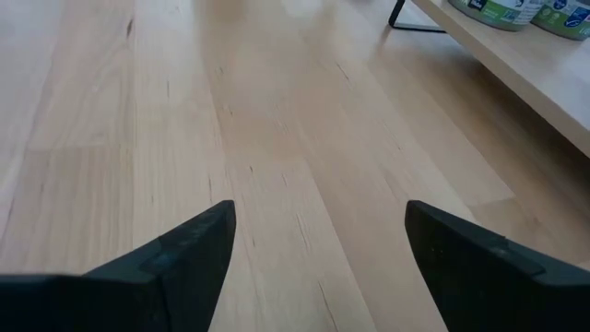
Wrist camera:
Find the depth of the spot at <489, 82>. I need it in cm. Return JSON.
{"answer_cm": 31.5}
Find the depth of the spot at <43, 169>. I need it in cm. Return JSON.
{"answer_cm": 15.1}
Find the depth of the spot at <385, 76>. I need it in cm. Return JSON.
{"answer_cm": 27.8}
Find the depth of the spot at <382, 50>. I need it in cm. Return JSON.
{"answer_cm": 31.0}
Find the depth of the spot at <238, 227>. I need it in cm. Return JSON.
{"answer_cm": 15.4}
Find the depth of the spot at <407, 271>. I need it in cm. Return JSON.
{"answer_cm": 15.9}
